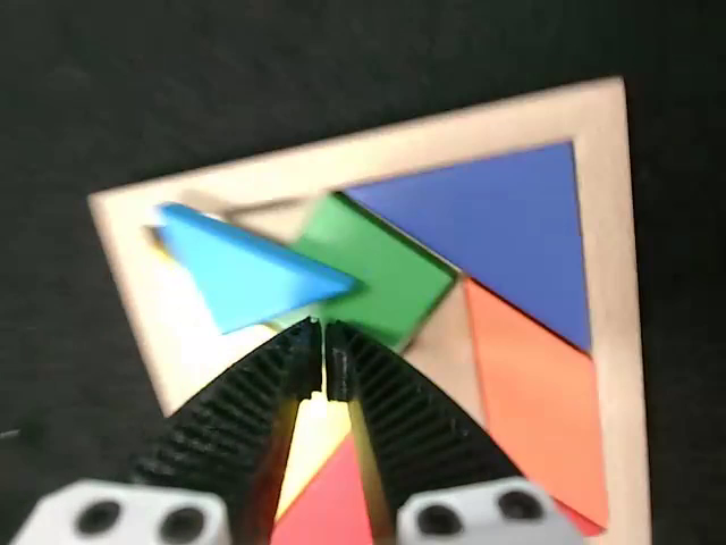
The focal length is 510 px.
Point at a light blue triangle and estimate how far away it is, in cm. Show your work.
Position in the image: (239, 274)
Edges: (220, 331), (263, 236)
Size in pixels = √((263 − 220)² + (331 − 236)²) = 104 px
Actual size ≈ 2.8 cm
Distance = focal length × actual size / size in pixels = 510 × 2.8 / 104 = 13.7 cm
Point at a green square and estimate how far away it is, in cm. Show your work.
Position in the image: (380, 274)
Edges: (301, 233), (427, 317)
Size in pixels = √((427 − 301)² + (317 − 233)²) = 151 px
Actual size ≈ 3.8 cm
Distance = focal length × actual size / size in pixels = 510 × 3.8 / 151 = 12.8 cm
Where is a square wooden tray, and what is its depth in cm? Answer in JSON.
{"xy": [342, 153], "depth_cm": 12.4}
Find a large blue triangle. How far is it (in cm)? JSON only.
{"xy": [499, 221], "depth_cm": 12.4}
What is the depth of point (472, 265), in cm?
12.8
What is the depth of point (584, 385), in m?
0.13
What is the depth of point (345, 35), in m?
0.12
